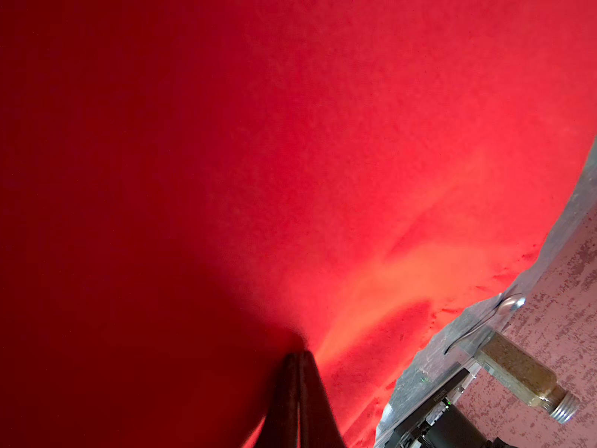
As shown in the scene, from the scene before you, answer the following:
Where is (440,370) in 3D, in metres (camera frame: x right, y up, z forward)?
(0.173, -0.166, 0.307)

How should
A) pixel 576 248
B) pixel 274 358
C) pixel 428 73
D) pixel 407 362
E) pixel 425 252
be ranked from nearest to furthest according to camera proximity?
1. pixel 428 73
2. pixel 274 358
3. pixel 425 252
4. pixel 407 362
5. pixel 576 248

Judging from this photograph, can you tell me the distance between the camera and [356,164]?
7.0 centimetres

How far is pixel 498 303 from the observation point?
31.0 centimetres

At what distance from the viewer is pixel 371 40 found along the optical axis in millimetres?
56

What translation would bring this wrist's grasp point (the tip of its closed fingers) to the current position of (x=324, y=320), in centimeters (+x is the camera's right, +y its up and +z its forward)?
(1.1, 1.6, 0.3)

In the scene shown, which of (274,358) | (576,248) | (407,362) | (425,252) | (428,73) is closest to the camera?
(428,73)

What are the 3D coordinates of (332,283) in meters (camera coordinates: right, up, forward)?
(0.012, -0.020, 0.092)

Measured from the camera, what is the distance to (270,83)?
0.172ft

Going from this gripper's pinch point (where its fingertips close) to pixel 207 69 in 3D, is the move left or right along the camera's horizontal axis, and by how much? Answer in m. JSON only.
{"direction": "left", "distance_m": 0.017}

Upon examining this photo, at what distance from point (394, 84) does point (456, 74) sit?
0.021 meters

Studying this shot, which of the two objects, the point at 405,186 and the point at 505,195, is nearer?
the point at 405,186

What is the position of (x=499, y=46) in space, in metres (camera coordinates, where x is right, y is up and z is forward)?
(0.057, 0.047, 0.071)

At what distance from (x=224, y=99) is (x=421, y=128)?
0.055 metres

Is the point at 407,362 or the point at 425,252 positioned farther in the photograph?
the point at 407,362

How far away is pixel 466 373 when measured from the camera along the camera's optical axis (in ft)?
1.361

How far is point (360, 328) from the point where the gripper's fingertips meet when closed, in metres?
0.040

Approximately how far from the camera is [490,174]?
10.0 centimetres

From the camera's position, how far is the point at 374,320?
122mm

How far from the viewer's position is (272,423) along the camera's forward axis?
0.207 ft

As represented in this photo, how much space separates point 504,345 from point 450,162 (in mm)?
478

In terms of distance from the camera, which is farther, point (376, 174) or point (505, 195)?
point (505, 195)

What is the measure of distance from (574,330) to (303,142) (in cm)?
68.8

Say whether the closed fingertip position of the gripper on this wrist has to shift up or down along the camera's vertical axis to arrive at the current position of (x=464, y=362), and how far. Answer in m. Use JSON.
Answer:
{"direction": "down", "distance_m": 0.156}

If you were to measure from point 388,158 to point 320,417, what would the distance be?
0.068 meters

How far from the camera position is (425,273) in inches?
4.70
